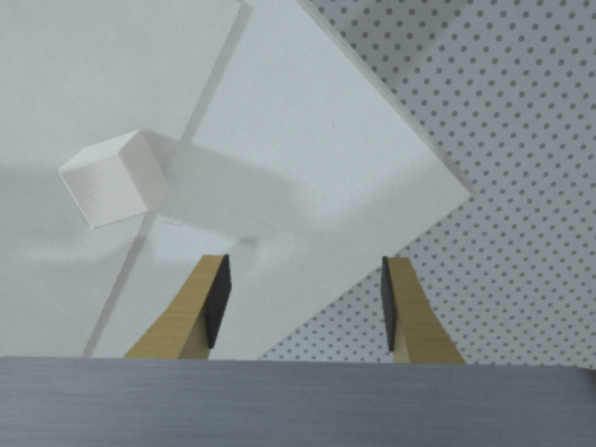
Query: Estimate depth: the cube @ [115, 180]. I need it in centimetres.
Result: 22.9 cm.
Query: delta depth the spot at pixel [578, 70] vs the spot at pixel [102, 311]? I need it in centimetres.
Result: 57.5 cm.
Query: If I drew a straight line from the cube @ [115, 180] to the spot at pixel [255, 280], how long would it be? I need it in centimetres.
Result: 9.4 cm.
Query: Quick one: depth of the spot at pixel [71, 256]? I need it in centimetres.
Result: 28.4 cm.
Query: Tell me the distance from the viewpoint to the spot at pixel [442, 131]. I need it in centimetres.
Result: 94.0 cm.
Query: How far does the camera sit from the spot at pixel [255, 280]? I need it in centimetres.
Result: 28.8 cm.
